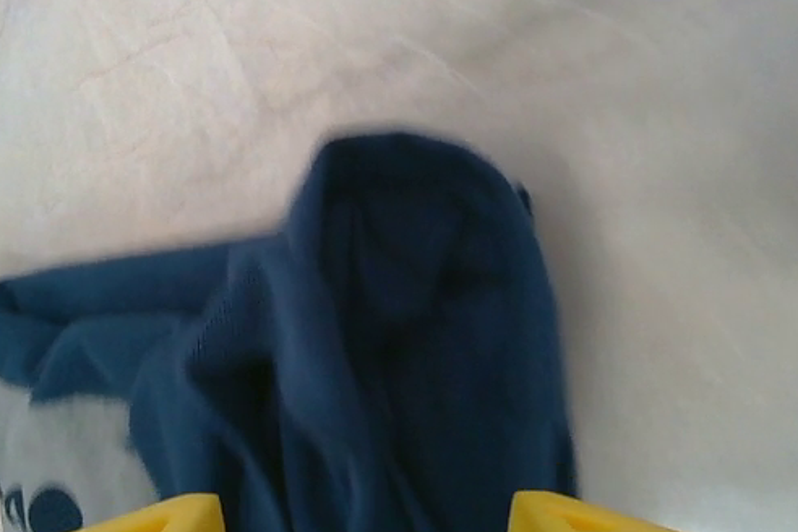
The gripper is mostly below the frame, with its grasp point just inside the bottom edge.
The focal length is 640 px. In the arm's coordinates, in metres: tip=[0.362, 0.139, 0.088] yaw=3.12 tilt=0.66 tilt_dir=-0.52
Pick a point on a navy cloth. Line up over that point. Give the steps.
Navy cloth: at (432, 404)
Going straight down, the gripper lands at: (522, 400)
Gap right in the picture ≈ -0.020 m
Gap up in the picture ≈ -0.002 m
Picture right, in the arm's axes = (cos(yaw), sin(yaw)) = (cos(3.12), sin(3.12)) = (-1.000, 0.022)
Picture up, in the arm's axes = (-sin(yaw), cos(yaw)) = (-0.022, -1.000)
Move = gap right · picture right + gap up · picture up = -0.020 · (-1.000, 0.022) + (-0.002) · (-0.022, -1.000) = (0.020, 0.002) m
New position = tip + move = (0.362, 0.139) + (0.020, 0.002) = (0.382, 0.141) m
Length of the move = √(0.020² + 0.002²) = 0.02010 m
Already lined up (within 0.02 m)? 0.02010 ≥ 0.02, so no
